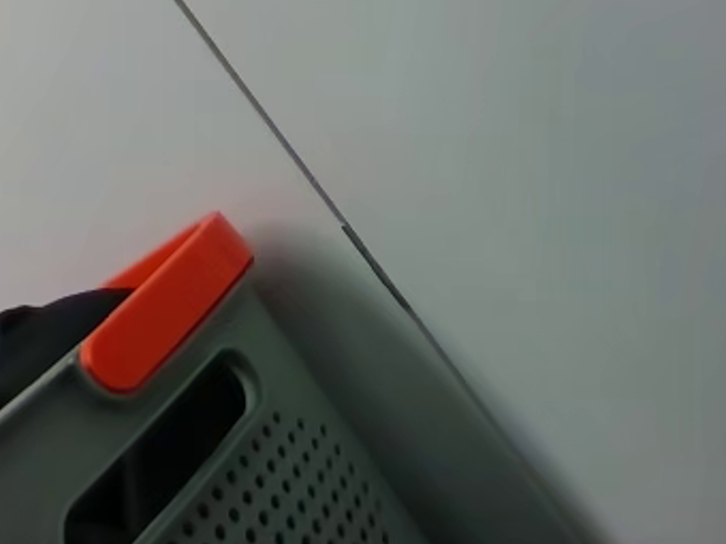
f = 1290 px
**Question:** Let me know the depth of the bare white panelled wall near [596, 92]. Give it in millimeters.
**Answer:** Roughly 460 millimetres

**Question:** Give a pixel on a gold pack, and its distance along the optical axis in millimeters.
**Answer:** Gold pack not found

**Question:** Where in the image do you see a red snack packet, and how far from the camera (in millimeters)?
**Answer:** Can't see any red snack packet

